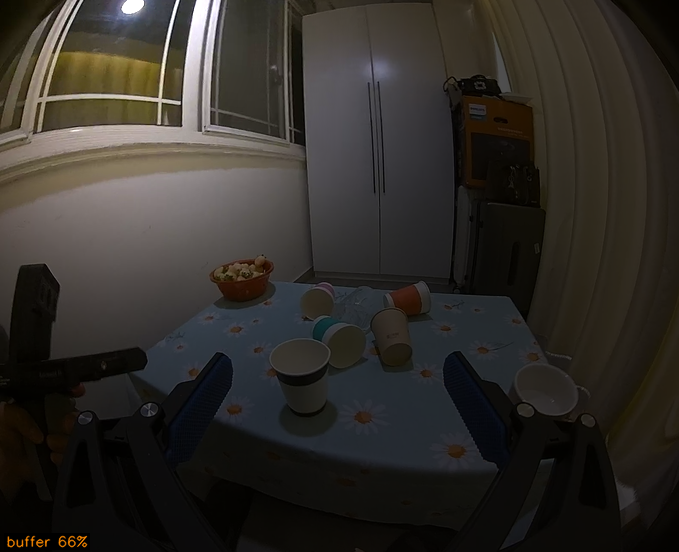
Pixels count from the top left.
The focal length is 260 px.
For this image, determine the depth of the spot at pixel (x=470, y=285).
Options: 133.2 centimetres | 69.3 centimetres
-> 133.2 centimetres
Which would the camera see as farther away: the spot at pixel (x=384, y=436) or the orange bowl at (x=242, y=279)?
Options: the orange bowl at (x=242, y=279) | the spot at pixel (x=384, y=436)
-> the orange bowl at (x=242, y=279)
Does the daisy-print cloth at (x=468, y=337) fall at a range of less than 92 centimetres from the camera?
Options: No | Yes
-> Yes
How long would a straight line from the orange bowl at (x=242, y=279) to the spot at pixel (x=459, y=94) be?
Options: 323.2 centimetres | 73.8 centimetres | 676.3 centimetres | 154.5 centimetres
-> 154.5 centimetres
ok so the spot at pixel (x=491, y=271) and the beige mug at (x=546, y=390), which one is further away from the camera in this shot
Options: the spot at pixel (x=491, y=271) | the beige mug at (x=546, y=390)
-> the spot at pixel (x=491, y=271)
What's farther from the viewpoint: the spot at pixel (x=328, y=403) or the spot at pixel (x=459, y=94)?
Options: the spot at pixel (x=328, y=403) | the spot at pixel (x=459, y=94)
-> the spot at pixel (x=459, y=94)
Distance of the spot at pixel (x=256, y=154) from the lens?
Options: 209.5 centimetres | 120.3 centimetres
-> 120.3 centimetres
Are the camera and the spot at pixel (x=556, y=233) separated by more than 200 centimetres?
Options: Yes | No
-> No
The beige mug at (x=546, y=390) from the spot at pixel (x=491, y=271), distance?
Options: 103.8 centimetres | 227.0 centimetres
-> 103.8 centimetres
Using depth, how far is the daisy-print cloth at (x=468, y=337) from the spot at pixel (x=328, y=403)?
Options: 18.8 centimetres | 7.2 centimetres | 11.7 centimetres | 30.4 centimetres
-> 30.4 centimetres
